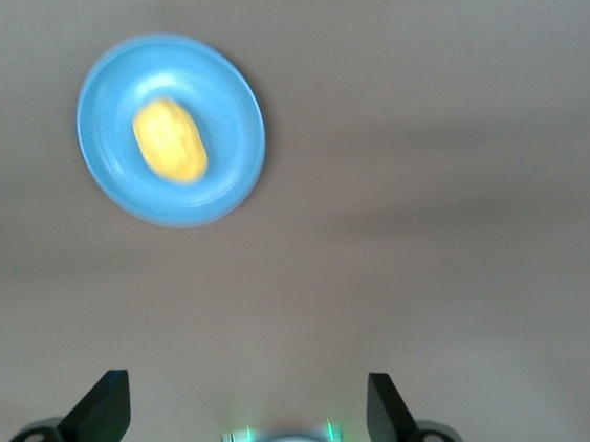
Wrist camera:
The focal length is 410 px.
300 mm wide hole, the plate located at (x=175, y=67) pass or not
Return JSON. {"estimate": true}
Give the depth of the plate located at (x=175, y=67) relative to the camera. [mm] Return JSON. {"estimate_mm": 419}
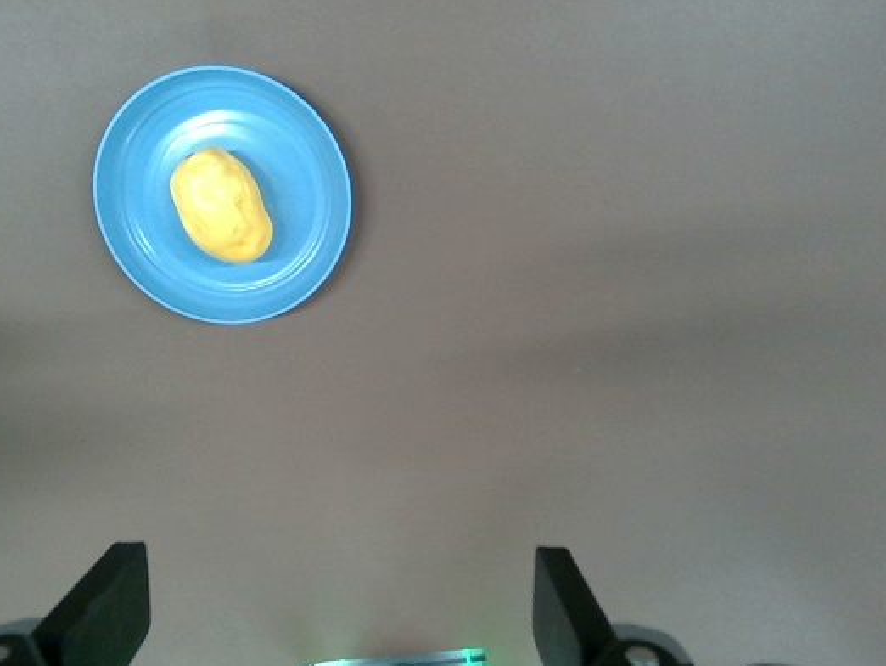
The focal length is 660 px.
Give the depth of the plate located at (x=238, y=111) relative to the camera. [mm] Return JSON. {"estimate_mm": 503}
